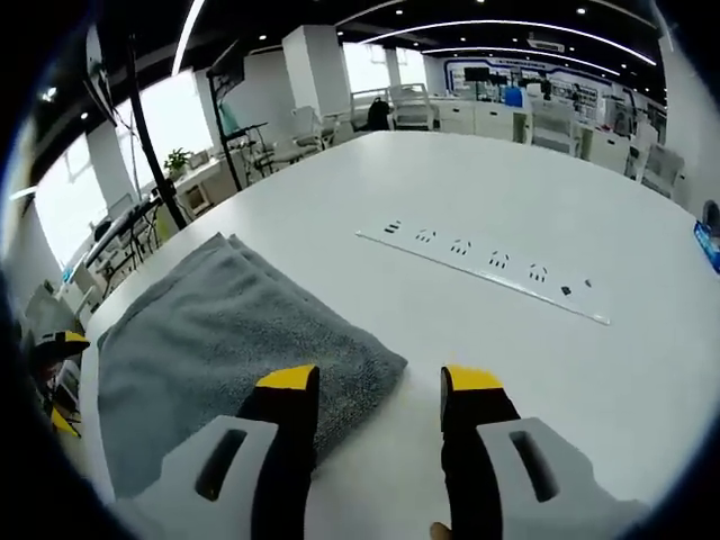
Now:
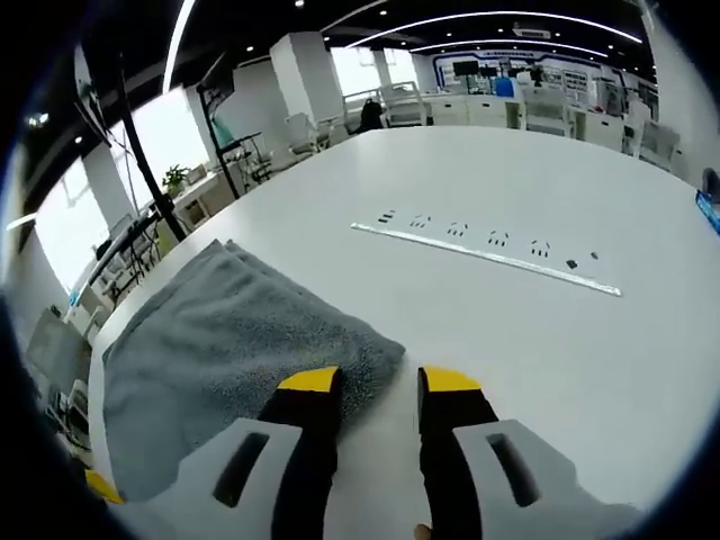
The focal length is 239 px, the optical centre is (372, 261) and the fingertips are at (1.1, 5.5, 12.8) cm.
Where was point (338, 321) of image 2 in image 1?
[345, 331]
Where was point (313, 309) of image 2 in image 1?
[319, 317]
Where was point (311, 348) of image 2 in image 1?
[317, 355]
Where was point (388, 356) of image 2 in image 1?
[392, 369]
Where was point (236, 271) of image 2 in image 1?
[241, 270]
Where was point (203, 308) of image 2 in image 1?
[205, 306]
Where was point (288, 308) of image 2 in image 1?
[295, 314]
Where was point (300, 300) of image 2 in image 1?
[307, 307]
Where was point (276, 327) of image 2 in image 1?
[282, 333]
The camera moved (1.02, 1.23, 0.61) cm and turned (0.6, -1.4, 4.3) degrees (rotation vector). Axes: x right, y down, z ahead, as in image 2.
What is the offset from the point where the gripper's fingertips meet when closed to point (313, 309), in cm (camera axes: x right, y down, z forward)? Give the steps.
Same point in image 1: (319, 317)
Lens distortion: small
Without the rotation = (319, 317) rotated by (-0.6, 1.4, -4.3) degrees = (329, 323)
Disparity in x = 329 - 313 = 16 px
Pixels from centre = 329 - 372 = -43 px
Depth = (focal length * move right - pixels from centre * move ahead) / disparity = (239 * 1.02 - (-43) * 0.61) / 16 = (243.78 - (-26.23)) / 16 = 270.01 / 16 = 16.9 cm
Right of the camera ≈ -4.3 cm
Down from the camera ≈ 3.5 cm
From the fingertips = (right, down, depth) - fingertips = (-4.3, 3.5, 16.9) - (1.1, 5.5, 12.8) = (-5.4, -2.0, 4.1) cm
Between the fingers? no
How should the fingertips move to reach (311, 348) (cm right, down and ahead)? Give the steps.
Same point in image 1: (317, 355)
Lens distortion: small
Without the rotation = (317, 355) rotated by (-0.6, 1.4, -4.3) degrees = (330, 361)
Disparity in x = 330 - 311 = 19 px
Pixels from centre = 330 - 372 = -42 px
Depth = (focal length * move right - pixels from centre * move ahead) / disparity = (239 * 1.02 - (-42) * 0.61) / 19 = (243.78 - (-25.62)) / 19 = 269.4 / 19 = 14.2 cm
Right of the camera ≈ -3.9 cm
Down from the camera ≈ 5.5 cm
From the fingertips = (right, down, depth) - fingertips = (-3.9, 5.5, 14.2) - (1.1, 5.5, 12.8) = (-5.0, 0.0, 1.4) cm
Between the fingers? no
